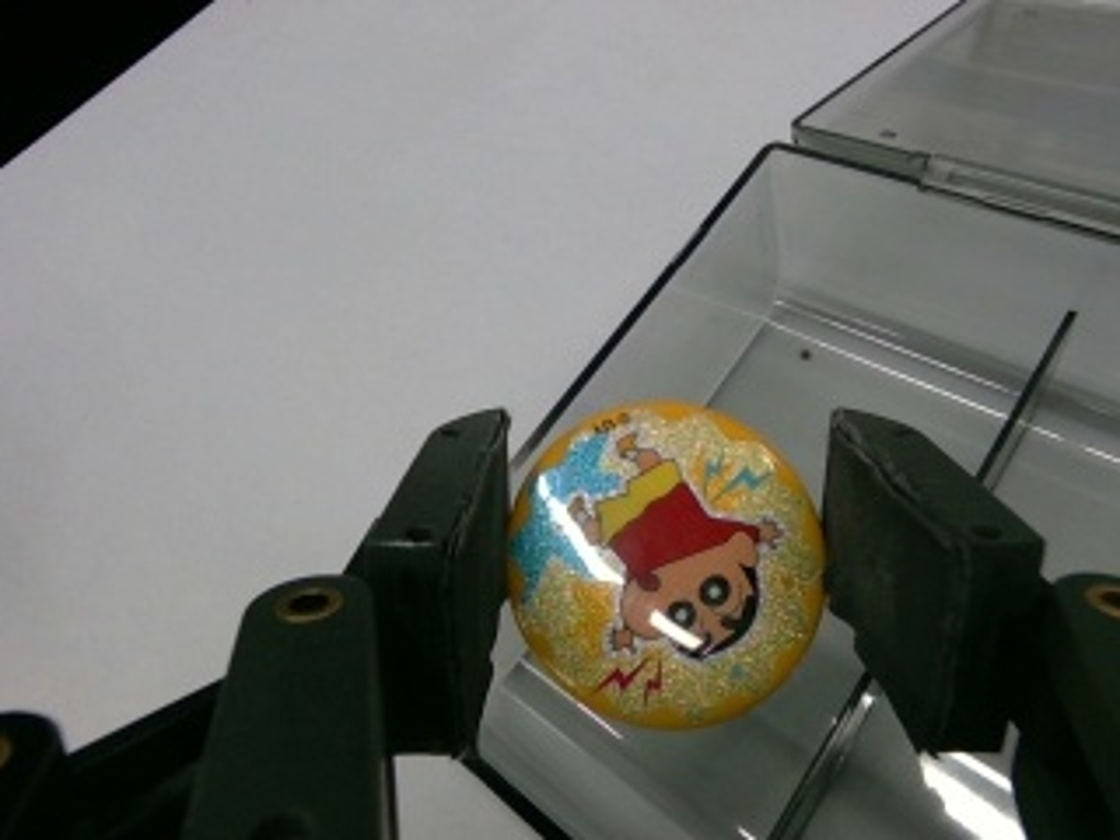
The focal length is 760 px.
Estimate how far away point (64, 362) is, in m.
0.248
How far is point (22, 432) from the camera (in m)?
0.235
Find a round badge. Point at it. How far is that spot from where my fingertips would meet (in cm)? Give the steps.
Where the fingertips would meet: at (664, 463), depth ≈ 11.2 cm
Round badge: at (663, 533), depth ≈ 8.8 cm
Forward = object depth - fingertip depth = 8.8 - 11.2 = -2.4 cm
Right of the fingertips ≈ -0.2 cm
Down from the fingertips ≈ 0.7 cm
Distance = √(forward² + right² + down²) = √((-2.4)² + (-0.2)² + 0.7²) = 2.5 cm
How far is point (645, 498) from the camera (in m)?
0.090
